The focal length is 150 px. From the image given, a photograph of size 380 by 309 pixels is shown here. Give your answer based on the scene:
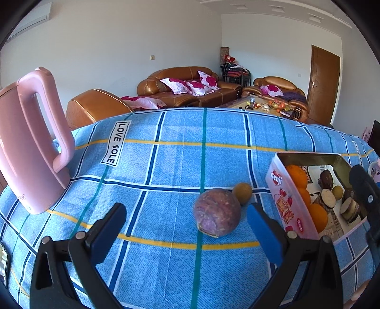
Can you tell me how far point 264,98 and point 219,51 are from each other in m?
2.11

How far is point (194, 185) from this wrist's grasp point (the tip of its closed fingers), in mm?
70

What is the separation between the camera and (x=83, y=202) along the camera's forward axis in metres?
0.17

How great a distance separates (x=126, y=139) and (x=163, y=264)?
20.6 cm

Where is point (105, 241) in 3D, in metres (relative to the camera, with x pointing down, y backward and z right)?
(0.046, -0.067, -0.047)

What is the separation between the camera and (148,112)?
0.27 meters

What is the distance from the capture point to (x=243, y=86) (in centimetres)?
311.4

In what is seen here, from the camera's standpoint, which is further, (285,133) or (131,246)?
(285,133)

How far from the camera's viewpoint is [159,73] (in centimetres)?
207.3

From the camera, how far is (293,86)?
2.38 meters

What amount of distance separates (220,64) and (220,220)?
4429 mm

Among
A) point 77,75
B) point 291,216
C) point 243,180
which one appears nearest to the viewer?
point 291,216

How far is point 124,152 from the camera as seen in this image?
230 mm

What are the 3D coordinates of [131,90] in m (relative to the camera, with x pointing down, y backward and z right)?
(-1.154, -2.033, -0.879)

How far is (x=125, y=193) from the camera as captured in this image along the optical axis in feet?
0.61

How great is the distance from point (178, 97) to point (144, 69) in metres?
0.95

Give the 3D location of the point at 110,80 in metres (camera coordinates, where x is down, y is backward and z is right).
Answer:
(-1.204, -1.680, -1.115)

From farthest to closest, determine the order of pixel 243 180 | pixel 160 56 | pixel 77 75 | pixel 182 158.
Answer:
1. pixel 160 56
2. pixel 77 75
3. pixel 182 158
4. pixel 243 180

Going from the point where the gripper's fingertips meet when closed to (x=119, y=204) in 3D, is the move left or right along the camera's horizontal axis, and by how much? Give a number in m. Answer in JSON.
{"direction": "left", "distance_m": 0.047}

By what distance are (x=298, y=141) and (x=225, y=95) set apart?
2550 millimetres

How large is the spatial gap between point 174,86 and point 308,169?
2087 mm

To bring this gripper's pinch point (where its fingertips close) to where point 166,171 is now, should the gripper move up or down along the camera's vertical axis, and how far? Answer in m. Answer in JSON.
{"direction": "up", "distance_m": 0.022}

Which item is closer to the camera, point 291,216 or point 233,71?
point 291,216

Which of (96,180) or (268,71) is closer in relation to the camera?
(96,180)

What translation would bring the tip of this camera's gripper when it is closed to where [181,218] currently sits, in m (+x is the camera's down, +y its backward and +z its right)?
(0.031, -0.030, -0.005)

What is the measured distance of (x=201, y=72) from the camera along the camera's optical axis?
8.440 feet

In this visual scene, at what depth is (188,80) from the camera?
2370 millimetres
